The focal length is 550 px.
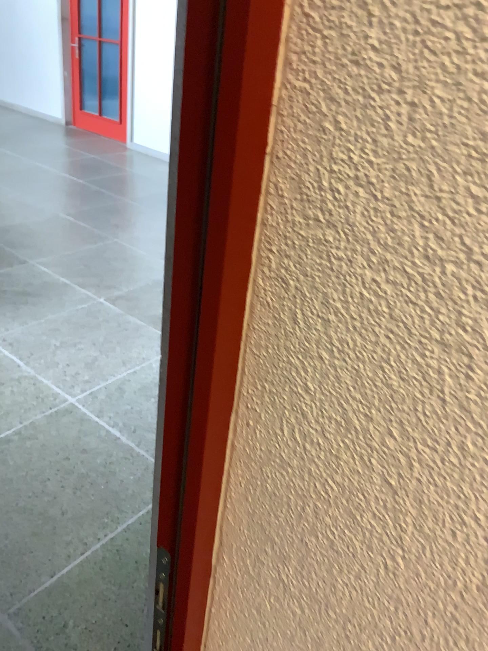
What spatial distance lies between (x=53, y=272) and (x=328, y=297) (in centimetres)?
340

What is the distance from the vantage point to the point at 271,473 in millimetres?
415

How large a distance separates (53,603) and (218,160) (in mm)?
1661

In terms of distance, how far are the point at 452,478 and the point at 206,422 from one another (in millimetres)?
184

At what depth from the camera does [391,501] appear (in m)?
0.34

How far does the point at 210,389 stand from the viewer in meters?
0.40

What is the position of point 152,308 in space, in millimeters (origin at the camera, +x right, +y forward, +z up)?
(-539, 3250, 64)

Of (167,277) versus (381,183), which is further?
(167,277)

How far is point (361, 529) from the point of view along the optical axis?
369 millimetres

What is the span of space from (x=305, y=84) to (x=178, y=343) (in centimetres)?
20

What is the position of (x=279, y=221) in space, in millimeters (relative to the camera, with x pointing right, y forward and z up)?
(22, 335, 60)

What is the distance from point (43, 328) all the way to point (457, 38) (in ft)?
9.49

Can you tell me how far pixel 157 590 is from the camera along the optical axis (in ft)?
2.02

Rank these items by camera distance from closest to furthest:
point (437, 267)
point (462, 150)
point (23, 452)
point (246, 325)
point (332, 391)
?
point (462, 150)
point (437, 267)
point (332, 391)
point (246, 325)
point (23, 452)

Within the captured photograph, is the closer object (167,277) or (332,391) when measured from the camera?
(332,391)

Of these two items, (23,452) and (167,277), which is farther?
(23,452)

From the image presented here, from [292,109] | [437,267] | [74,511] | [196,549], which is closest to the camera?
[437,267]

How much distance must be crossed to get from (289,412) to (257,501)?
10 centimetres

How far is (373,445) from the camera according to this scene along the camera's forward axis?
0.34 m

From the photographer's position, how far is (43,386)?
2.45m

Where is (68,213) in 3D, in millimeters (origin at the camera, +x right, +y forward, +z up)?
(-1414, 4422, 849)

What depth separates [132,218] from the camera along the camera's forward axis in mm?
4457

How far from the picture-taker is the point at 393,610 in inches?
14.6
